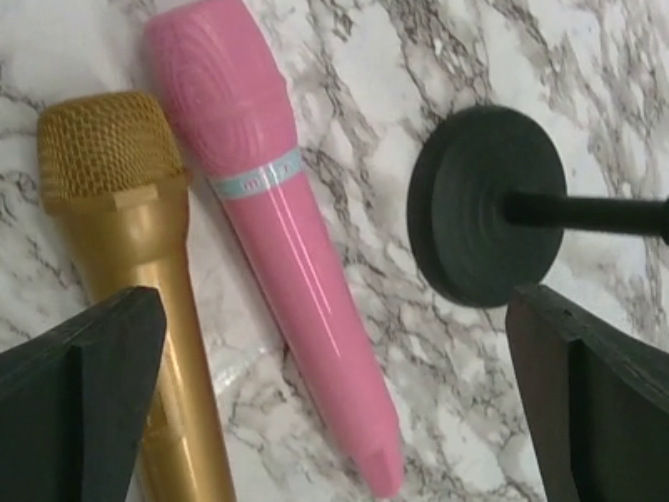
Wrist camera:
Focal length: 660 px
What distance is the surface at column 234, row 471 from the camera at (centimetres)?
29.0 centimetres
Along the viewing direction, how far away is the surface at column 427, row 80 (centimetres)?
32.6 centimetres
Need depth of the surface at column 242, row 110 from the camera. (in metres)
0.227 metres
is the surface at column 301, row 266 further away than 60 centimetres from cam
No
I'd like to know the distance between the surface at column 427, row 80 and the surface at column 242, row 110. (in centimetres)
13.2 centimetres
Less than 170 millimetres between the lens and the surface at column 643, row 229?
No
